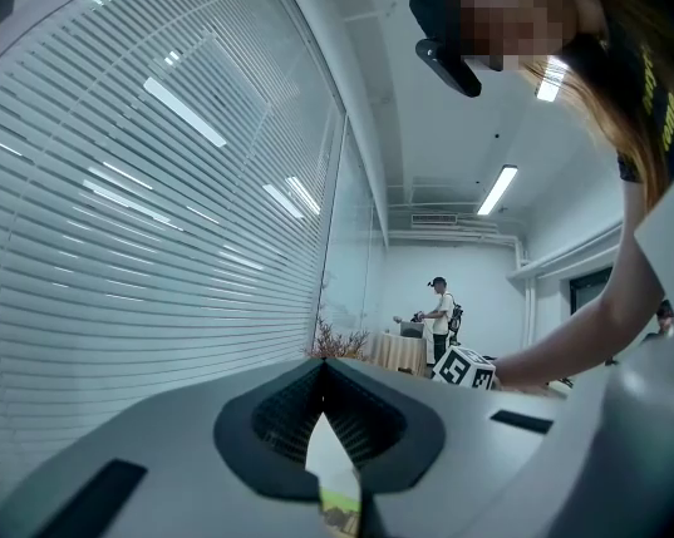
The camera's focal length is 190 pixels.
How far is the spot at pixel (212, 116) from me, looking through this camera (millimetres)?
300 millimetres.
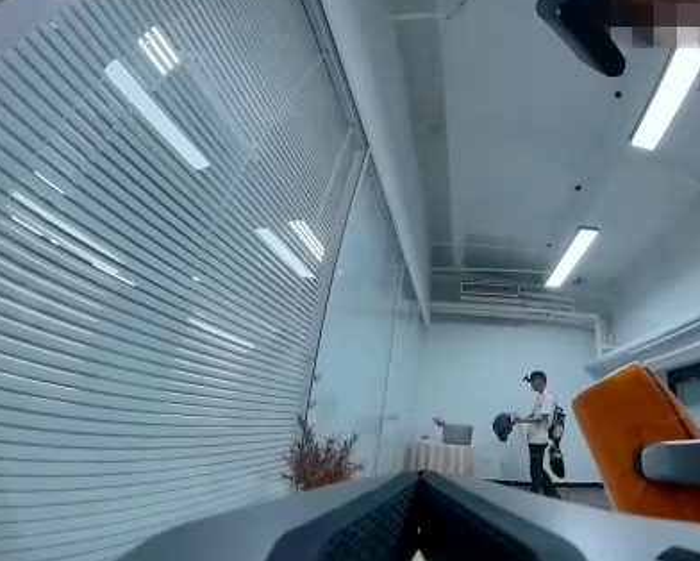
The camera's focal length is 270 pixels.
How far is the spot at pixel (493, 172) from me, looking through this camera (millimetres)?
2391 millimetres.
